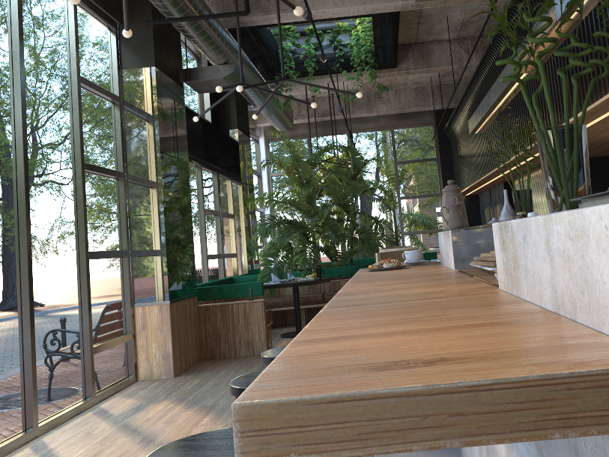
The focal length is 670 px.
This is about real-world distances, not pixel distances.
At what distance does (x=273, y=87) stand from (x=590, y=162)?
541 centimetres

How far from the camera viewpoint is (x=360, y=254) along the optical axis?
15.1m

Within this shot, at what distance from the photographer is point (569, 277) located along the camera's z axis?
2.93 feet

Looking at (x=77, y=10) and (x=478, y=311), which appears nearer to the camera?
(x=478, y=311)

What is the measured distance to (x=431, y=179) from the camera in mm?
14961

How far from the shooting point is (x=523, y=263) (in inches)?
47.2

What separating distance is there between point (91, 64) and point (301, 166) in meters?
5.17

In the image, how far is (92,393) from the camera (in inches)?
242

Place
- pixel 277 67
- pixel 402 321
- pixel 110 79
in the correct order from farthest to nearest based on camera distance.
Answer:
pixel 277 67
pixel 110 79
pixel 402 321

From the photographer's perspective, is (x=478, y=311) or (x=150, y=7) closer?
(x=478, y=311)

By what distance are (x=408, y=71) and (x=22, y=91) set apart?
7.02 m

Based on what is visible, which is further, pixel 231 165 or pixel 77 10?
pixel 231 165

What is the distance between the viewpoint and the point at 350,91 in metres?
14.1

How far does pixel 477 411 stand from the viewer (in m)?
0.60

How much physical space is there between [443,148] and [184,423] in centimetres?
1089

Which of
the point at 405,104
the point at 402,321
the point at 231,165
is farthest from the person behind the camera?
the point at 405,104

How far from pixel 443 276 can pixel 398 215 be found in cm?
1301

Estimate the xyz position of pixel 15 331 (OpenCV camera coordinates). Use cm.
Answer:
(-208, 73, 512)

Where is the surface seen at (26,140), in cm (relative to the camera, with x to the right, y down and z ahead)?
(-213, -69, 529)

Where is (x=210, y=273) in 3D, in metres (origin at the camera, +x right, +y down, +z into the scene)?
(-1.43, 0.68, 10.47)

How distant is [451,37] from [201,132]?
4.37m

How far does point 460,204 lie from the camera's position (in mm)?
2803

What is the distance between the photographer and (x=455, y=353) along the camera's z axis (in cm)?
75
